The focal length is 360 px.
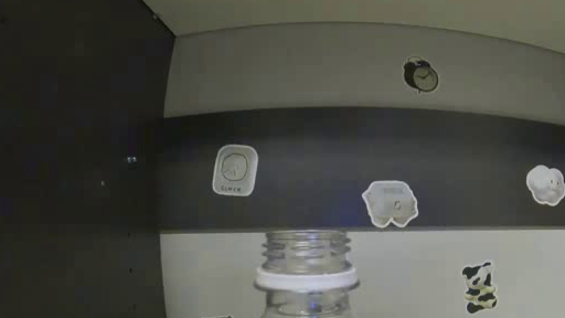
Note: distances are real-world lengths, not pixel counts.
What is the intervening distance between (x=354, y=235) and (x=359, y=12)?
0.254 meters

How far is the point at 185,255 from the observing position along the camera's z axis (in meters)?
0.313

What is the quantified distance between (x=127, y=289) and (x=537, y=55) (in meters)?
0.493

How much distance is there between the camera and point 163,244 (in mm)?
318

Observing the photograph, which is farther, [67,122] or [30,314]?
[67,122]

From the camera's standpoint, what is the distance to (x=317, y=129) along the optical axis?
321 millimetres

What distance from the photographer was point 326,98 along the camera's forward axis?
1.081ft

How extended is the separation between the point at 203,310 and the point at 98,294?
0.123m

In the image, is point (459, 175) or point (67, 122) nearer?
point (67, 122)

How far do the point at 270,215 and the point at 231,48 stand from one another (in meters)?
0.201

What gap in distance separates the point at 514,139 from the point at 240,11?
307 millimetres

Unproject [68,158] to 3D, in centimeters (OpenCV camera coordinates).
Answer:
(-13.8, -1.0, 20.1)

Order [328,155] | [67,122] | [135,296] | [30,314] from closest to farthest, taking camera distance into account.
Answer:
[30,314]
[67,122]
[135,296]
[328,155]

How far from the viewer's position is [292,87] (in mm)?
336

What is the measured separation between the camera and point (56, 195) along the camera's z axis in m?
0.186

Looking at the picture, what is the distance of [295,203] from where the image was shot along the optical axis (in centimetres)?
30.9

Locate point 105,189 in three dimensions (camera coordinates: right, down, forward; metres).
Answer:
(-0.132, 0.018, 0.241)

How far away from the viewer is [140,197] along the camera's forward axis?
294 millimetres

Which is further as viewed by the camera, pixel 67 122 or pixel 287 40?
pixel 287 40

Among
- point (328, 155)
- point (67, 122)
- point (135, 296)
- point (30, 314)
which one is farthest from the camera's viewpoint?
point (328, 155)

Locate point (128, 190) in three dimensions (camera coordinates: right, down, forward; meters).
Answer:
(-0.128, 0.023, 0.274)

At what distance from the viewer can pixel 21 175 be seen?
6.15 inches

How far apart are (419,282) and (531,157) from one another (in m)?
0.184
